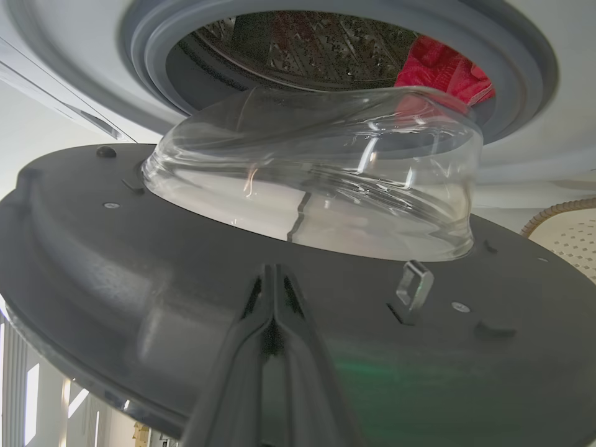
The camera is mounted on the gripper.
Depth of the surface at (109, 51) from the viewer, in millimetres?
The surface at (109, 51) has a depth from the camera of 230 millimetres.
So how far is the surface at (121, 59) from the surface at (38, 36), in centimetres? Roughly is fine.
A string stretched from the surface at (121, 59) to the surface at (38, 36) would measure 6 centimetres.
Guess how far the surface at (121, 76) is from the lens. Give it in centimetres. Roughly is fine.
Looking through the camera, the surface at (121, 76) is about 27 centimetres away.
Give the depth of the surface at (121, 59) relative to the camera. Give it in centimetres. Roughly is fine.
The camera sees the surface at (121, 59) at a depth of 24 centimetres.
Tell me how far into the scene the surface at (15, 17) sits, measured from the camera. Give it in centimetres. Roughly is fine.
Measured from the camera, the surface at (15, 17) is 19 centimetres away.
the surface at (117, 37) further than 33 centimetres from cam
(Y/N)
N.
